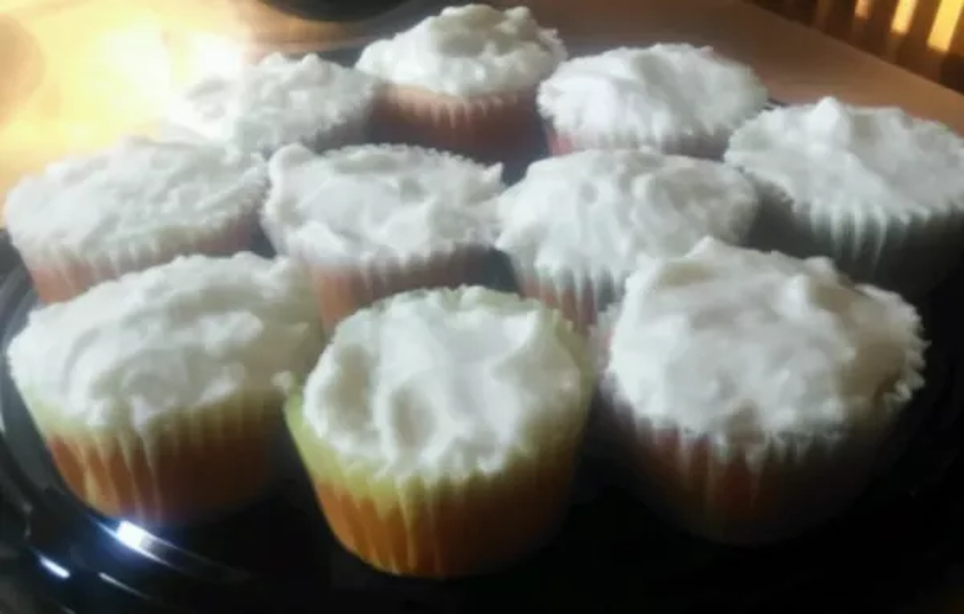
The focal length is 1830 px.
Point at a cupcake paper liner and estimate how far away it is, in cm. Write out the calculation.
Pixel: (744, 463)
Opposite edges: (590, 447), (876, 470)
Span in pixels = √((876 - 590)² + (470 - 447)²) = 287 px
True span ≈ 6.4 cm
Distance = focal length × true span / span in pixels = 1830 × 6.4 / 287 = 40.8 cm
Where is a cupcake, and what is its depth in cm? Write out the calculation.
Pixel: (754, 388)
Opposite edges: (606, 401), (918, 372)
Span in pixels = √((918 - 606)² + (401 - 372)²) = 313 px
True span ≈ 7.0 cm
Distance = focal length × true span / span in pixels = 1830 × 7.0 / 313 = 40.9 cm
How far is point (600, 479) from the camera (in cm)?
42.7
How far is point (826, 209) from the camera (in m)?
0.484
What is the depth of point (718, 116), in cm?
54.1
